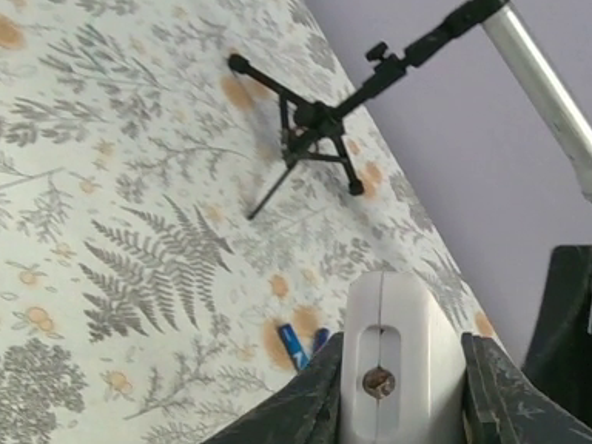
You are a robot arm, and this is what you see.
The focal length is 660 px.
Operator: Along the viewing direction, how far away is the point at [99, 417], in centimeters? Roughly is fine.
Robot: about 41 cm
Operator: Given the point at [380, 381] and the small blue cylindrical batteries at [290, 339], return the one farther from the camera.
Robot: the small blue cylindrical batteries at [290, 339]
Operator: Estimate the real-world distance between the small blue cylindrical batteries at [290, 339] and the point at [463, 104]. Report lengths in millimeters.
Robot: about 433 mm
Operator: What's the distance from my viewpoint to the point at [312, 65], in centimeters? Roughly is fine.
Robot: about 82 cm
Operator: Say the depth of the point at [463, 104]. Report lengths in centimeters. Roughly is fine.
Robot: about 83 cm
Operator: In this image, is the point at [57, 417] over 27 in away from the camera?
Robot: no
